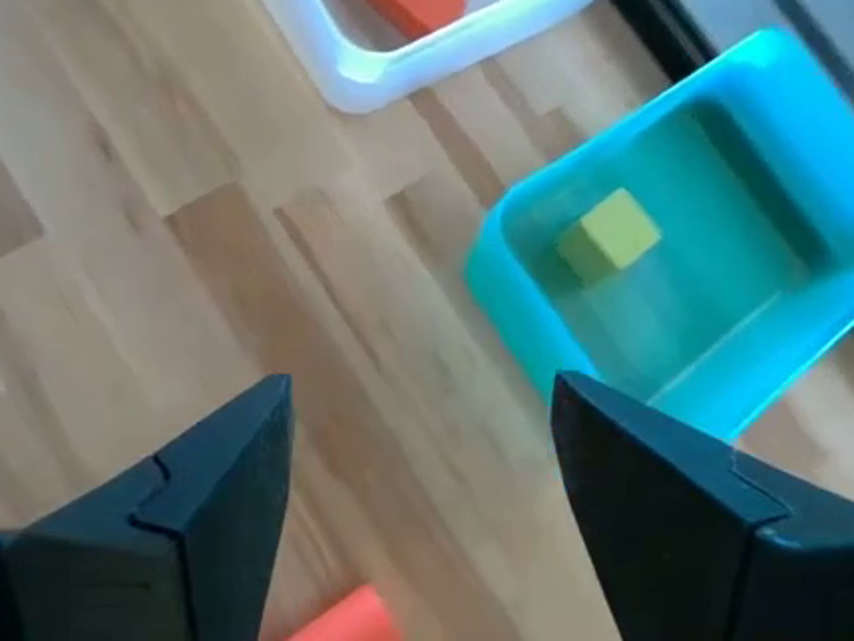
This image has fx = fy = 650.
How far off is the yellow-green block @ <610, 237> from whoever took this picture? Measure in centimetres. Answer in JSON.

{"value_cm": 29.4}

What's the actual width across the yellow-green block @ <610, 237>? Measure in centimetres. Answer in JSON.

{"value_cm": 2.9}

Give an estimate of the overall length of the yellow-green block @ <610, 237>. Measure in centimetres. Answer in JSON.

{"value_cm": 4.1}

